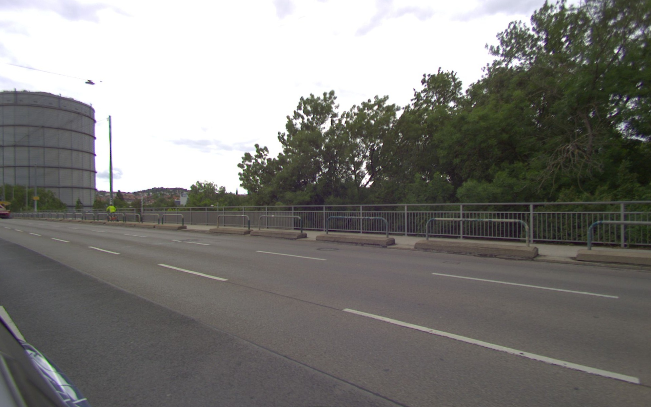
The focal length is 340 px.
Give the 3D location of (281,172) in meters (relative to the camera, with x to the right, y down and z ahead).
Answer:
(-2.61, -1.93, 22.65)

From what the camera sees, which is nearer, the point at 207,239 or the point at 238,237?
the point at 207,239

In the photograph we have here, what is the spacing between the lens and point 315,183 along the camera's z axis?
74.9ft

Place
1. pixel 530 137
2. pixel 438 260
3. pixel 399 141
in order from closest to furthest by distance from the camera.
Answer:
1. pixel 438 260
2. pixel 530 137
3. pixel 399 141

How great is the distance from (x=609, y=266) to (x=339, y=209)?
42.8ft

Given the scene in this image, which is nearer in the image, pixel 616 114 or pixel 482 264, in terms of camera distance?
pixel 482 264

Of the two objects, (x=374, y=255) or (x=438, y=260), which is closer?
(x=438, y=260)

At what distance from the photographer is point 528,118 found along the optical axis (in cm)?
1639

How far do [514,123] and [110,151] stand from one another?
4124cm

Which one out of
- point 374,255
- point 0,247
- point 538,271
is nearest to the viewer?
point 538,271

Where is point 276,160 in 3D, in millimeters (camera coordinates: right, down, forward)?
(-3397, -3109, 25965)

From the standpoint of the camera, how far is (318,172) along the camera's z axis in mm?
21640

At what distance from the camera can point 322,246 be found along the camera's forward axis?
40.5 ft

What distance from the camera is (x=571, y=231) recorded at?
10.6 meters

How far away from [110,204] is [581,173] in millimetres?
43365

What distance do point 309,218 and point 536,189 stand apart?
11601mm

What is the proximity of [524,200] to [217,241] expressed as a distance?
12904 mm

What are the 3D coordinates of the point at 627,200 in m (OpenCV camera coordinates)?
(10.77, -0.07, 11.85)

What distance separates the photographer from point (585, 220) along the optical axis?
34.1 ft

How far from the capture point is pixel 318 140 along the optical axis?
62.6ft

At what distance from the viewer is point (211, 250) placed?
37.3ft

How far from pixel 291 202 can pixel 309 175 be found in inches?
82.2

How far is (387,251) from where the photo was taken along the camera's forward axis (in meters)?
10.7
